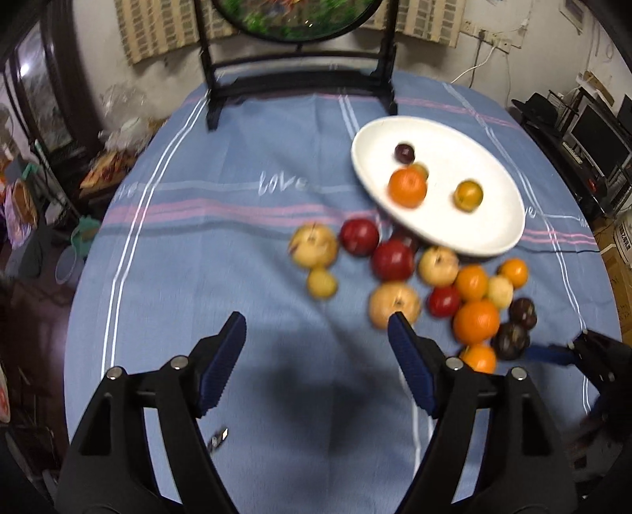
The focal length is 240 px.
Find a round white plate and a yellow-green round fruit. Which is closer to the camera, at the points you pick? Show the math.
Round white plate: pixel (453, 157), depth ≈ 31.6 cm
Yellow-green round fruit: pixel (321, 282), depth ≈ 20.6 cm
Compare the depths: 20.6 < 31.6
Closer to the camera: yellow-green round fruit
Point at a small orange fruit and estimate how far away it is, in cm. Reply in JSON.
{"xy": [477, 320], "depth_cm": 16.7}
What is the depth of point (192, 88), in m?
0.866
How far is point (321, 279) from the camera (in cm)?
20.7
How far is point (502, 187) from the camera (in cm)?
27.5
